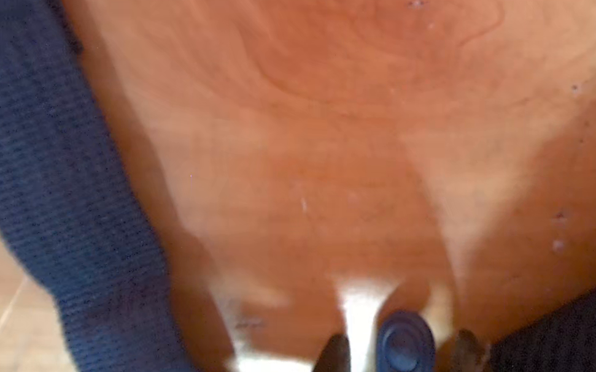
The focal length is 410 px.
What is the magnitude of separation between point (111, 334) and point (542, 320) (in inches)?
3.67

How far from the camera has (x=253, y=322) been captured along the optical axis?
9.9 cm

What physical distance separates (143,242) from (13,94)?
1.26 inches

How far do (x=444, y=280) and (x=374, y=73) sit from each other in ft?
0.159

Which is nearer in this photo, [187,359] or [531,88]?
[531,88]

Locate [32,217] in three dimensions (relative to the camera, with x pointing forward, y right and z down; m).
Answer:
(0.088, -0.045, 0.004)

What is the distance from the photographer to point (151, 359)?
0.319 ft

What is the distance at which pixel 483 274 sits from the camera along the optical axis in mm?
94

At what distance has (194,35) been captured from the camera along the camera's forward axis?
0.079 metres

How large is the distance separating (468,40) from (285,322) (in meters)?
0.069

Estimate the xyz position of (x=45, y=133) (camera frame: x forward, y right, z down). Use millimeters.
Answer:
(83, -42, -10)

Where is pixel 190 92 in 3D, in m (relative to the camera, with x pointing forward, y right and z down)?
(0.082, -0.019, -0.017)

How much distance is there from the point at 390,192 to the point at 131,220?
0.050 metres

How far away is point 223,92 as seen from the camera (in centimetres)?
8.2

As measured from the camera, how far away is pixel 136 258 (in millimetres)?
92

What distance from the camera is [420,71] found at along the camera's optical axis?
7.8cm

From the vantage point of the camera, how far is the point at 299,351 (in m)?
0.102

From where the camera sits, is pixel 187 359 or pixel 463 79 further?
pixel 187 359

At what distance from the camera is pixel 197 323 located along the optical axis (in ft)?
0.326

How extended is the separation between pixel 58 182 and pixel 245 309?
42 mm
